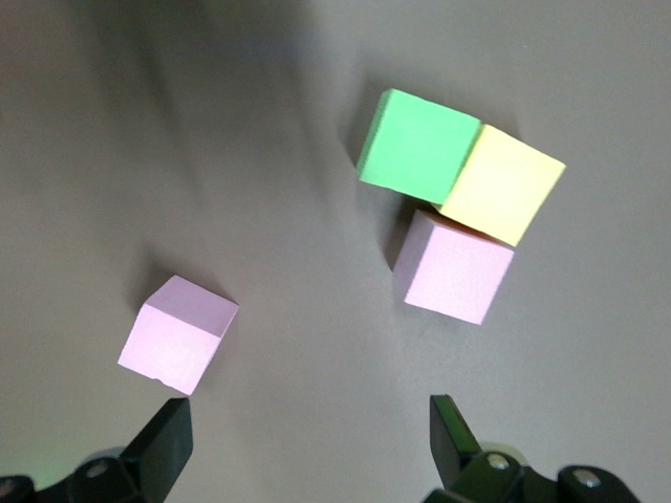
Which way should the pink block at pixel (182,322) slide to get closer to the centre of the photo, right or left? Right.
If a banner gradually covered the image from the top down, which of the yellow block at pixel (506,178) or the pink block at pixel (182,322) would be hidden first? The yellow block.
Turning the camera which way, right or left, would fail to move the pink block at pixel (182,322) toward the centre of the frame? Right.
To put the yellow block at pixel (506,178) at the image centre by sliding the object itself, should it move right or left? Left.
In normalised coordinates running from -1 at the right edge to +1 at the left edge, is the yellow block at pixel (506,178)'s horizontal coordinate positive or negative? Negative.
